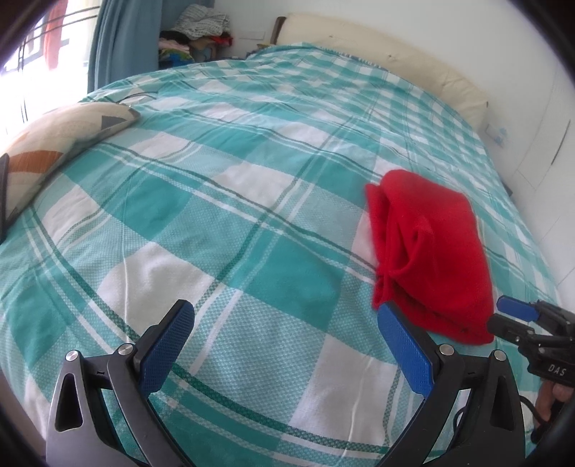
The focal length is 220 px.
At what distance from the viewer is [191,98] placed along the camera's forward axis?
0.436 meters

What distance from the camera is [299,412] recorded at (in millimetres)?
112

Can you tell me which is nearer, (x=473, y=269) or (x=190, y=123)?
(x=473, y=269)

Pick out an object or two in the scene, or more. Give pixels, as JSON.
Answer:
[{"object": "folded red garment", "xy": [427, 251]}, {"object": "blue curtain", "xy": [119, 43]}, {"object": "patterned pillow", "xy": [54, 140]}, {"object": "cream headboard cushion", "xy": [388, 58]}]

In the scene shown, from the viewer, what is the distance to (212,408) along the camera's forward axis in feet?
0.341

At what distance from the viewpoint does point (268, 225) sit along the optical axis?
0.214 m

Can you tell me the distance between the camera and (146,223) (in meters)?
0.185

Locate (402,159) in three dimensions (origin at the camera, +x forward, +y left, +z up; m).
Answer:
(0.400, -0.249, 0.166)

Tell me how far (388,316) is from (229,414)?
113mm

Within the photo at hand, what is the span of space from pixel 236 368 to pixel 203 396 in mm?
31

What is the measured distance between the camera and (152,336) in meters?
0.072

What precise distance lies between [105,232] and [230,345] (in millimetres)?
161

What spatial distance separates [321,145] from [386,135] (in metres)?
0.297

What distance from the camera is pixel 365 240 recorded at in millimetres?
234

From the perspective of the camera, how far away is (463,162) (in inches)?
27.09

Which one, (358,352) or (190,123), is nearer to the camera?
(358,352)

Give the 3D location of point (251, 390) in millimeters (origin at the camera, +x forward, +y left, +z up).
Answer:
(118, 22, -99)
